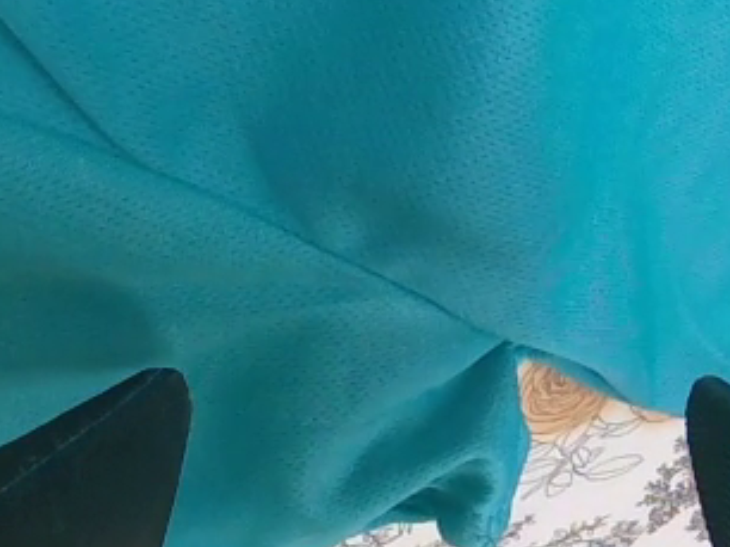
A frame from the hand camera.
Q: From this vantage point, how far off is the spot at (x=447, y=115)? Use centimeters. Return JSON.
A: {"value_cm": 15.6}
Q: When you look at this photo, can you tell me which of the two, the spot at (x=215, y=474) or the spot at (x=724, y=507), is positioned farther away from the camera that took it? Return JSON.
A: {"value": "spot at (x=215, y=474)"}
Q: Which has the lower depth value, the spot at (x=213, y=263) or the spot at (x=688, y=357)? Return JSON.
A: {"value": "spot at (x=213, y=263)"}
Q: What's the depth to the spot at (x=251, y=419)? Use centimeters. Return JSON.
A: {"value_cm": 17.3}
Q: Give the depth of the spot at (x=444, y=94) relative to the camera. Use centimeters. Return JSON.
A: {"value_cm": 15.4}
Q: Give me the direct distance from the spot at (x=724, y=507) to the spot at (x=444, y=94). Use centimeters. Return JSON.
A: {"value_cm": 7.7}
